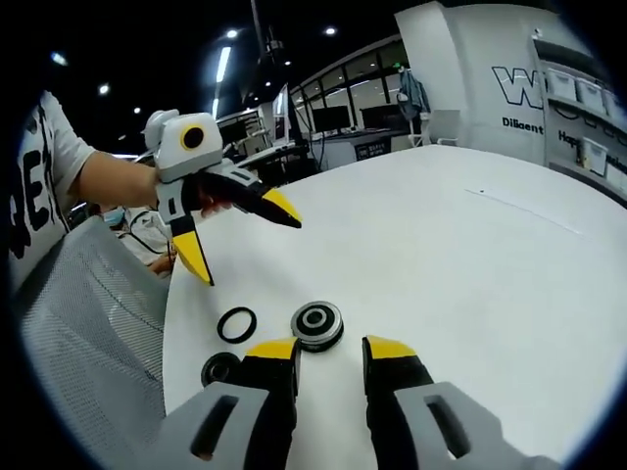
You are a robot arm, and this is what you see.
Query: Does the gap between the lens and the wheel at column 316, row 324 exceed 10 inches?
Result: no
Query: Distance from camera to pixel column 274, row 139 minus distance to pixel column 375, row 314: what is it?
Result: 26.4 inches
Query: I'd like the distance from the camera to pixel column 245, row 317.
Result: 7.7 inches
Query: Report the depth value at pixel column 401, row 262.
Result: 8.7 inches
Query: please estimate depth for pixel column 208, row 96
Result: 113.6 inches
Query: Tell me the distance from the viewpoint to pixel column 424, row 354.
Result: 4.8 inches
